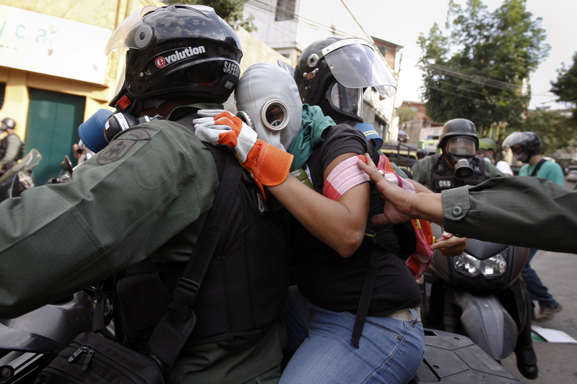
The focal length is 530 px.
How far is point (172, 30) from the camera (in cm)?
126.4
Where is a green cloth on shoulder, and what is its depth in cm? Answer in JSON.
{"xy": [309, 134], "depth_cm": 137.9}
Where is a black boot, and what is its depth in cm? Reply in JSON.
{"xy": [527, 362], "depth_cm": 239.9}
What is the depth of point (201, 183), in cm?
108.6
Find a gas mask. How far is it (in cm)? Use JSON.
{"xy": [269, 104], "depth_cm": 130.2}
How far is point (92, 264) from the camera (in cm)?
94.8
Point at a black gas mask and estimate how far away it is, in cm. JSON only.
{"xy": [461, 156], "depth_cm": 290.2}
